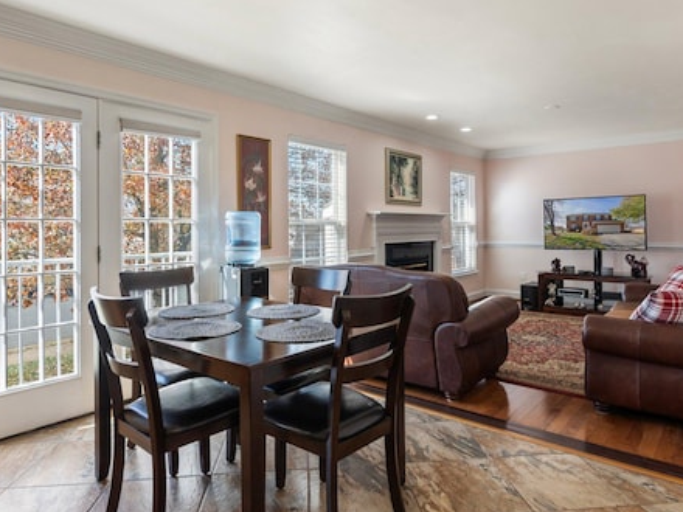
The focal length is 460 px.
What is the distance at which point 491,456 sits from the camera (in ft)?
7.85

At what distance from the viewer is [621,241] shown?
5847 mm

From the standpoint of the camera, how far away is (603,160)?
20.7ft

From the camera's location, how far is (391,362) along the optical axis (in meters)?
1.86

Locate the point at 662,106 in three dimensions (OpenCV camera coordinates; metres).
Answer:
(3.30, -1.54, 4.53)

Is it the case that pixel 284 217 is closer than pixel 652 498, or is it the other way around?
pixel 652 498

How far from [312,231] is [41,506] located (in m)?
3.03

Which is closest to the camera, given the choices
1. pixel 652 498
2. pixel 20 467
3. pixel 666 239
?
pixel 652 498

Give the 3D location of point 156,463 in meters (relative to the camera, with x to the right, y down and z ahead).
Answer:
(-0.65, 0.73, 1.69)

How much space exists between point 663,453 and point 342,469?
1651 millimetres

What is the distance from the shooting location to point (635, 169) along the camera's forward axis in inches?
238

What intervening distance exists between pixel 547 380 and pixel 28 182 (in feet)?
12.2

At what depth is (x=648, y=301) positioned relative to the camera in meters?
2.76

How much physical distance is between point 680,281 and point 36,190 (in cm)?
470

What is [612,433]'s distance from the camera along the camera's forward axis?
2614 millimetres

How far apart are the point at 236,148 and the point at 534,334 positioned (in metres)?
3.56

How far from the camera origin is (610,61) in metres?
3.28

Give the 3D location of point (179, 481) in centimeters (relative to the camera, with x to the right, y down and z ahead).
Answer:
(-75, 105, 224)

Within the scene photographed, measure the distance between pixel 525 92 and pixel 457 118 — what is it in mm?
1130

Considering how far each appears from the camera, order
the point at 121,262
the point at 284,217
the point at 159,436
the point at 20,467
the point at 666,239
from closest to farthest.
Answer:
the point at 159,436 → the point at 20,467 → the point at 121,262 → the point at 284,217 → the point at 666,239

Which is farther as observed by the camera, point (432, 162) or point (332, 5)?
point (432, 162)

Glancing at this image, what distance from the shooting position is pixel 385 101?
4484 mm

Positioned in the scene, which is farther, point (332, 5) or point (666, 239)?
point (666, 239)
